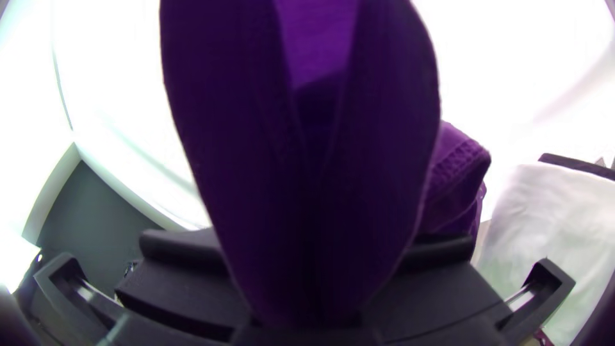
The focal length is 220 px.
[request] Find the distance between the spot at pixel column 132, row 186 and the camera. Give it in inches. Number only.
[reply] 35.5
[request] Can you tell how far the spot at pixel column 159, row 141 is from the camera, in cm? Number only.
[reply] 52.7
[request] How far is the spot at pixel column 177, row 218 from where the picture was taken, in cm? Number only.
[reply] 101.8
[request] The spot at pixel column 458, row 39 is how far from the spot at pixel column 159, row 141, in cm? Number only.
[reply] 72.1
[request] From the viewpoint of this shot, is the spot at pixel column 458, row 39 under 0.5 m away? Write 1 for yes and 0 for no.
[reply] 1
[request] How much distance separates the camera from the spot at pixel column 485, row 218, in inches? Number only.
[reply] 12.6
